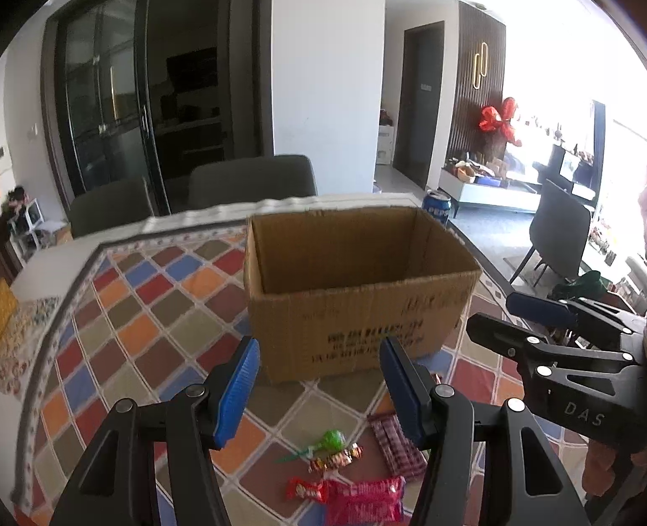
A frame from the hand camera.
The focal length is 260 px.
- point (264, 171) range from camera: 2.3 feet
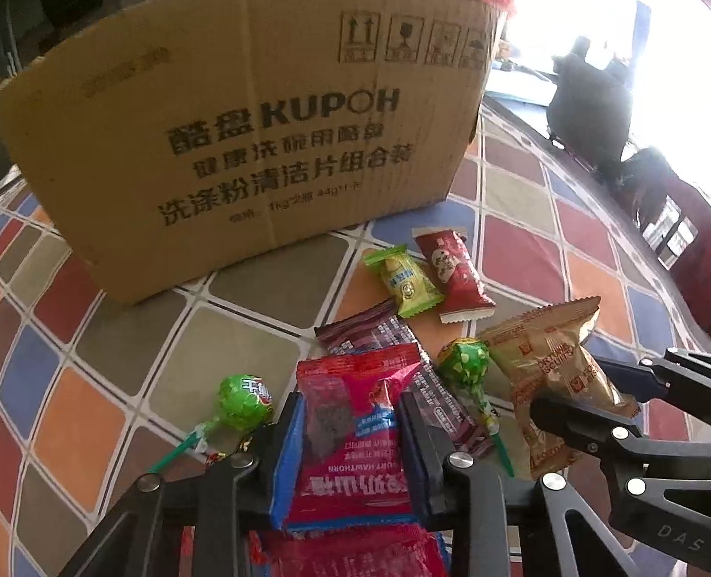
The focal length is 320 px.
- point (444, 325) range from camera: 0.6 feet
